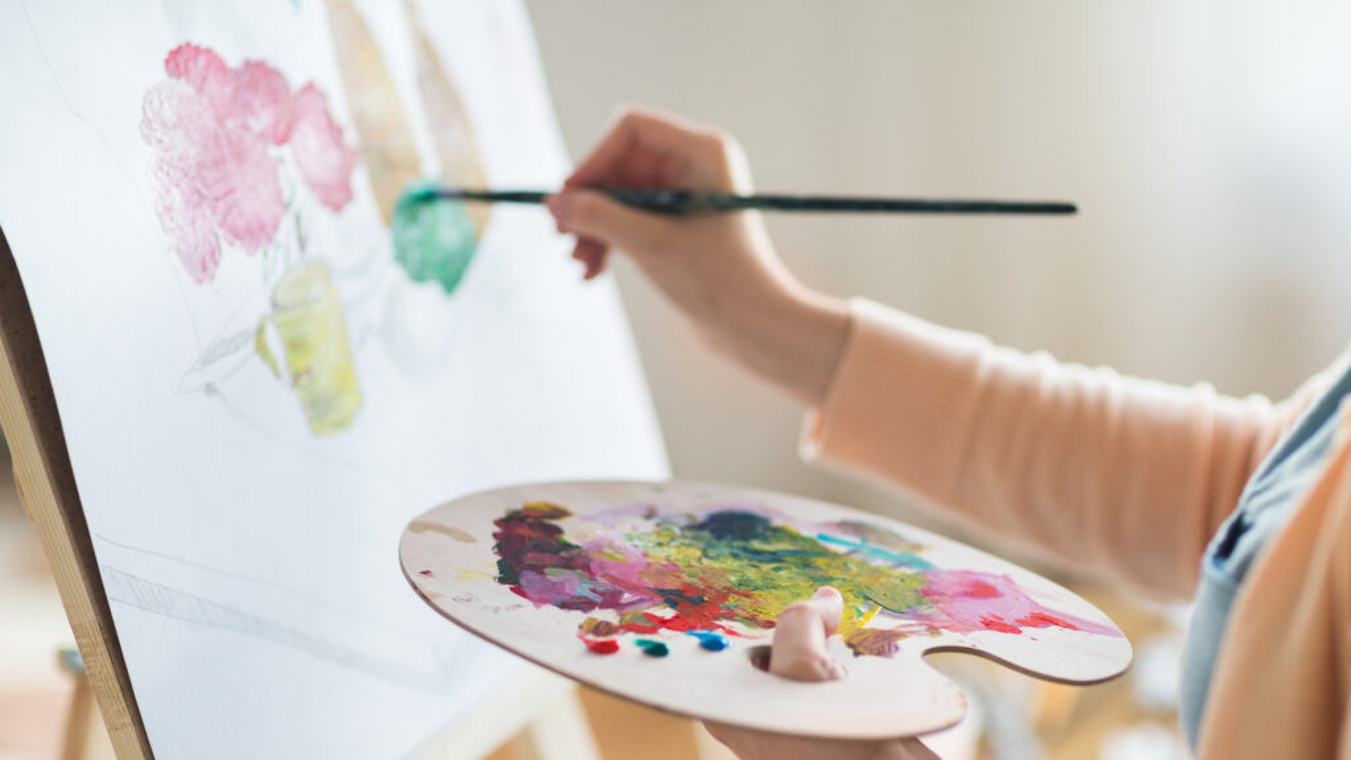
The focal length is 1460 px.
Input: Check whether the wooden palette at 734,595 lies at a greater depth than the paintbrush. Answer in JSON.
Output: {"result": false}
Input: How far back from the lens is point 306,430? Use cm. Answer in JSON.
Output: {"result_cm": 65.7}
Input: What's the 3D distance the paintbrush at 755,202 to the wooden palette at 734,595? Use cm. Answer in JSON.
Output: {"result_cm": 25.5}
